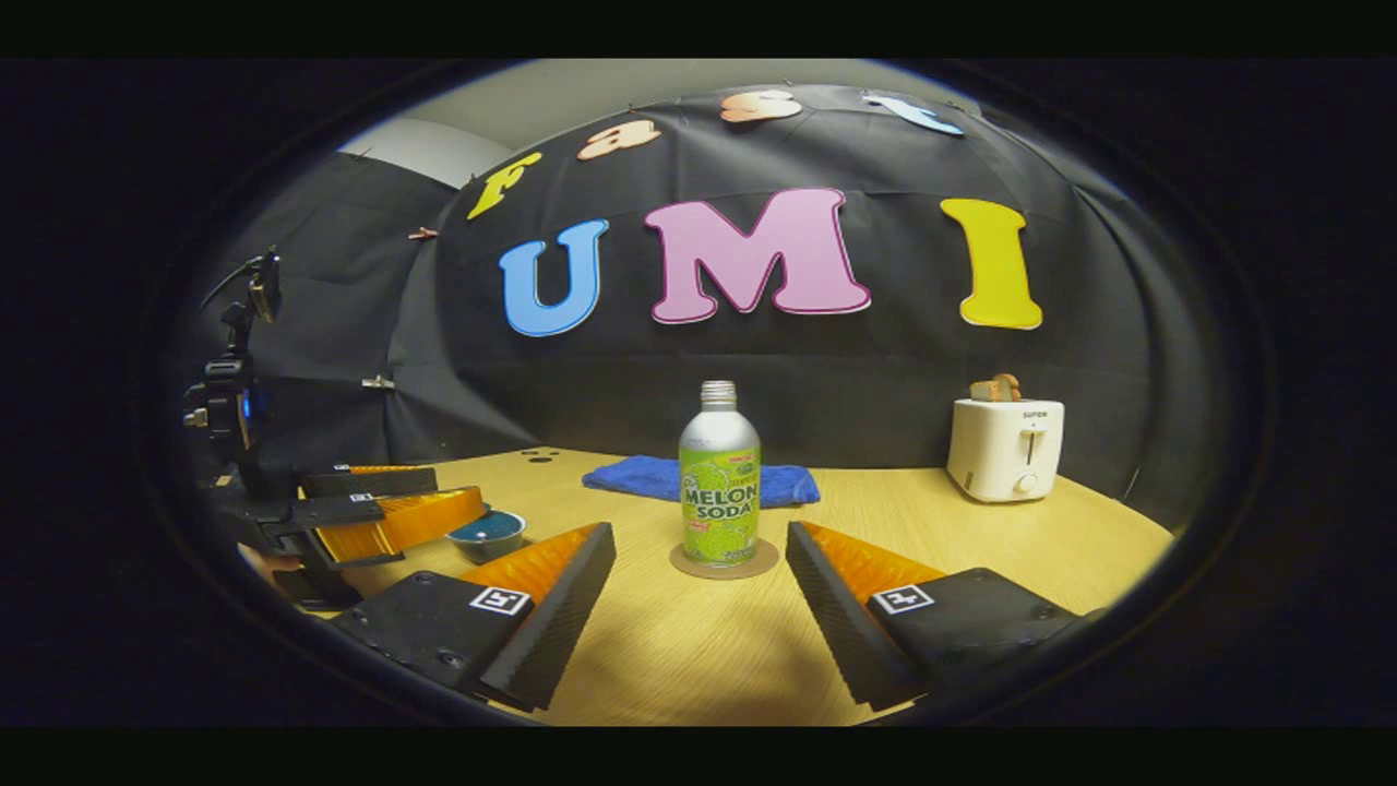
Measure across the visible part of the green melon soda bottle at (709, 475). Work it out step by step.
Real span: about 6.6 cm
Edges: (679, 475), (760, 475)
Apparent span = 760 - 679 = 81 px
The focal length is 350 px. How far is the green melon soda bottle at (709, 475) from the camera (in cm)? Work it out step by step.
Depth = focal length * real span / apparent span = 350 * 6.6 / 81 = 28.5 cm
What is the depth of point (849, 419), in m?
0.57
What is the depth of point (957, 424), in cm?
44.6
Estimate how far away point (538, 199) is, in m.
0.63
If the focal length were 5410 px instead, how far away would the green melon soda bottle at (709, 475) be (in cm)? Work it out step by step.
Depth = focal length * real span / apparent span = 5410 * 6.6 / 81 = 440.8 cm
